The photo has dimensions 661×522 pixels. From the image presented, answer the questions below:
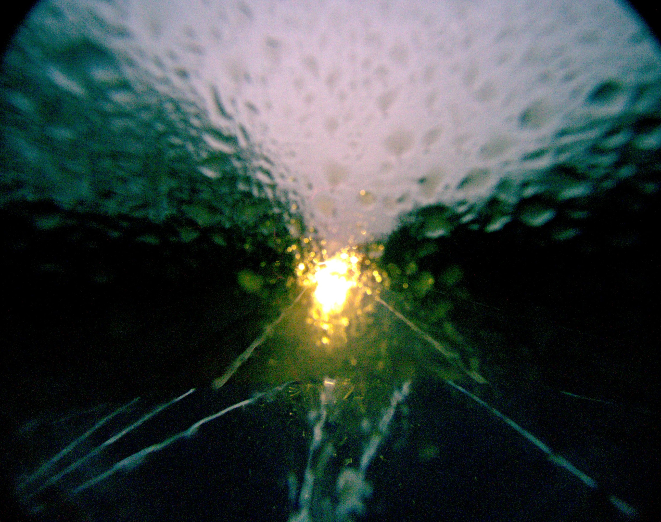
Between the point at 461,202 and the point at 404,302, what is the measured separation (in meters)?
25.1

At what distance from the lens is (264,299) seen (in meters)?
11.8

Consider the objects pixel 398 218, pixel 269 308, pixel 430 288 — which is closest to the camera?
pixel 269 308

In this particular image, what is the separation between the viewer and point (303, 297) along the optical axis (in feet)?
36.6

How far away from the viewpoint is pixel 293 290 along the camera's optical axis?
14.6 m

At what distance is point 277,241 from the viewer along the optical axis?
41.7 m

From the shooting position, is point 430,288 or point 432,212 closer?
point 430,288

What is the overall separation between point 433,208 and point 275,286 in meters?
23.9

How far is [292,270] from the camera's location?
53.3 meters

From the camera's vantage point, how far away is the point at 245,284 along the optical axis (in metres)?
23.9

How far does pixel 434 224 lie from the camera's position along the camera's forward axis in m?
32.6

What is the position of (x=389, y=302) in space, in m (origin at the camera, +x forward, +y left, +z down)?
(9.04, -2.25, 1.51)

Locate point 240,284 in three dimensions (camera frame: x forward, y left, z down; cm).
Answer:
(2301, 908, 207)

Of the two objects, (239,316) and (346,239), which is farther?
(346,239)

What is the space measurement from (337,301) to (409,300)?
2982 mm

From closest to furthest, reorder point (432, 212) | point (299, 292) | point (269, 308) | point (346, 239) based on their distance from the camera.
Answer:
point (269, 308)
point (299, 292)
point (432, 212)
point (346, 239)

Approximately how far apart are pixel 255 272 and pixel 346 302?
84.8ft

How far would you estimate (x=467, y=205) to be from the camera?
26374mm

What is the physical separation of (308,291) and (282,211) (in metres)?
31.8

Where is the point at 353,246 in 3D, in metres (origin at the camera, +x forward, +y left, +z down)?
(71.18, -6.75, -5.35)

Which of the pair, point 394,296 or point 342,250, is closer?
point 394,296

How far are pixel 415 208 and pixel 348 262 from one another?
68.1 feet

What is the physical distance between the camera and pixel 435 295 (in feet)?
35.6
